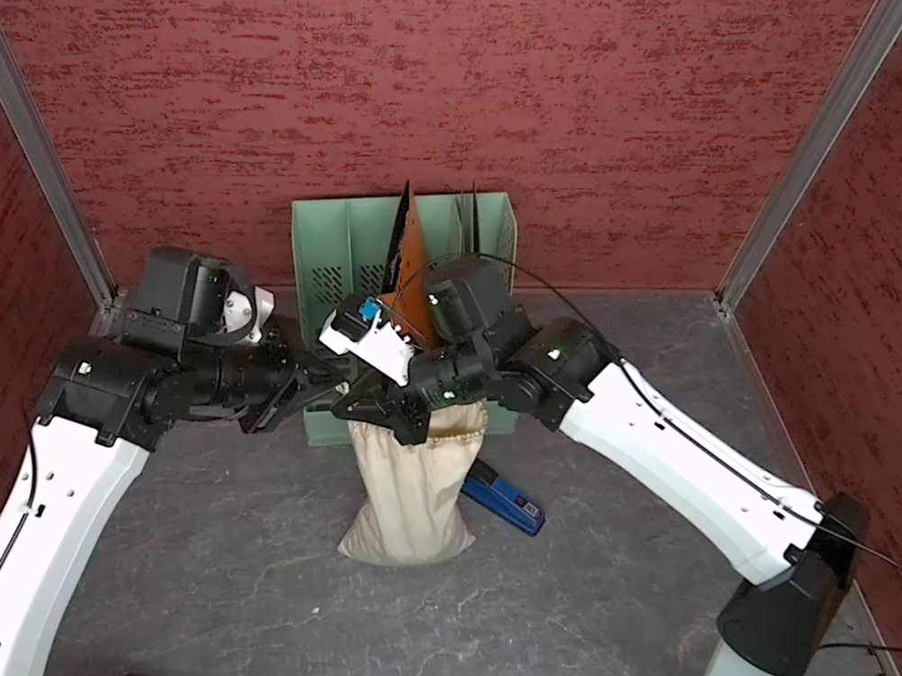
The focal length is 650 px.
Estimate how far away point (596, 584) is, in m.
0.888
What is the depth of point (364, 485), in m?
0.743
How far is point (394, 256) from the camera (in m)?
0.854
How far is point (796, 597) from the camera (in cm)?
43.0
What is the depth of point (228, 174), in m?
1.076
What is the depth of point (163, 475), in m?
0.989
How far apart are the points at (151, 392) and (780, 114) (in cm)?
101.1
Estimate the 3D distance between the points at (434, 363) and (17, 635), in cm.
37.9
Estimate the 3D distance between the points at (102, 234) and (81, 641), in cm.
68.5
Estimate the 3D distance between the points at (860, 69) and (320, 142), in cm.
77.6
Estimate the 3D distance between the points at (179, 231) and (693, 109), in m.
0.867
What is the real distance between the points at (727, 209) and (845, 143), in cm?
19.3
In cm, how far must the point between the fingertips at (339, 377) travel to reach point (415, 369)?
8.8
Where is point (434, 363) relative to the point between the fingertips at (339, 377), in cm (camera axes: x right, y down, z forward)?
9.3, -1.6, -5.5
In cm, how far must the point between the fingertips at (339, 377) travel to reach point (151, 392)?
24.9
